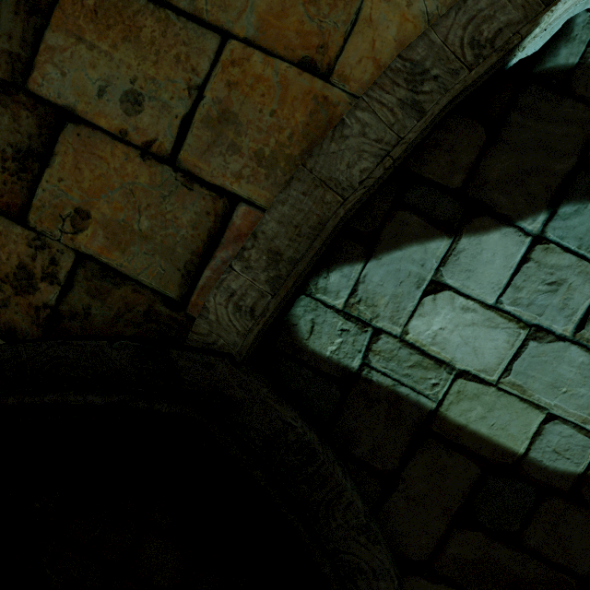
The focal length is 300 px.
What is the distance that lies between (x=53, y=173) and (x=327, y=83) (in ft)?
5.04

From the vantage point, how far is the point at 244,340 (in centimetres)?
158

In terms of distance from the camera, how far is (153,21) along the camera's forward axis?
4.94 feet

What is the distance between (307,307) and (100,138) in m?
1.43

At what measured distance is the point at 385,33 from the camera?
1.43m

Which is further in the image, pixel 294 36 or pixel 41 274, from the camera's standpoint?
pixel 41 274

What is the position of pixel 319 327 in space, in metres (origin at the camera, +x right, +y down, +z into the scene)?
(0.14, 0.18, 1.65)

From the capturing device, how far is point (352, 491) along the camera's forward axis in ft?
5.21

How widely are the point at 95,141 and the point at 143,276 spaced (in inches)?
29.8

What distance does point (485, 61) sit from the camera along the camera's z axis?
138cm

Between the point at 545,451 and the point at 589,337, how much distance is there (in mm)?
661

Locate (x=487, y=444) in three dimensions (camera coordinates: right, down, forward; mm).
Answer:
(1071, 835, 1644)

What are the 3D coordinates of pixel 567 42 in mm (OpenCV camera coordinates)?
(1337, -1238, 1448)

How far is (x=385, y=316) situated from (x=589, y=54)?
161 centimetres

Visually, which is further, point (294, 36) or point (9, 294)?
point (9, 294)

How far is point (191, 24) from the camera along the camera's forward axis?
4.90 feet

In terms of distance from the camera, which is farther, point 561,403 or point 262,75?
point 561,403

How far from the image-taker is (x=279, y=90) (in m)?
1.49

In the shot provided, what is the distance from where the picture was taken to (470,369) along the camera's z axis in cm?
161

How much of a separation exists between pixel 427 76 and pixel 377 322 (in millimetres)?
1233

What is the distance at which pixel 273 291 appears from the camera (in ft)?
5.12
